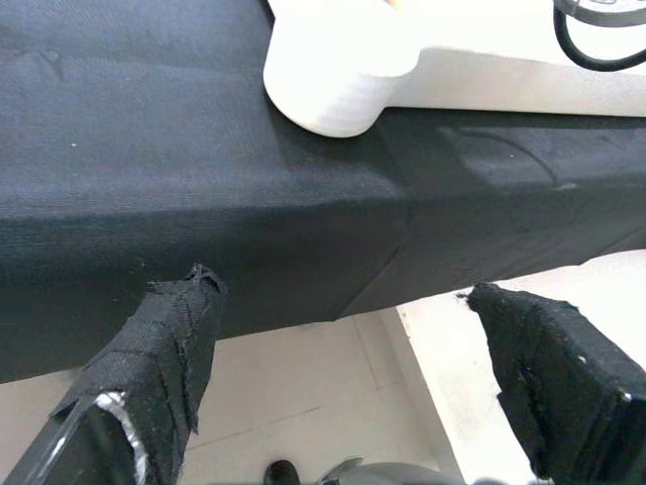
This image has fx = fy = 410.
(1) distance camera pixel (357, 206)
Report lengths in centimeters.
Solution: 21.3 centimeters
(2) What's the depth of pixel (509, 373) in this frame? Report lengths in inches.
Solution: 3.5 inches
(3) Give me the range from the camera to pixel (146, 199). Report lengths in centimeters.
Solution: 16.9 centimeters
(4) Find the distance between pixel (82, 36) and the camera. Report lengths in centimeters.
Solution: 19.4 centimeters
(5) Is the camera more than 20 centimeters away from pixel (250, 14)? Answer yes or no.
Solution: Yes
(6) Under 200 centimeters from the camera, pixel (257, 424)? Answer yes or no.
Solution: Yes
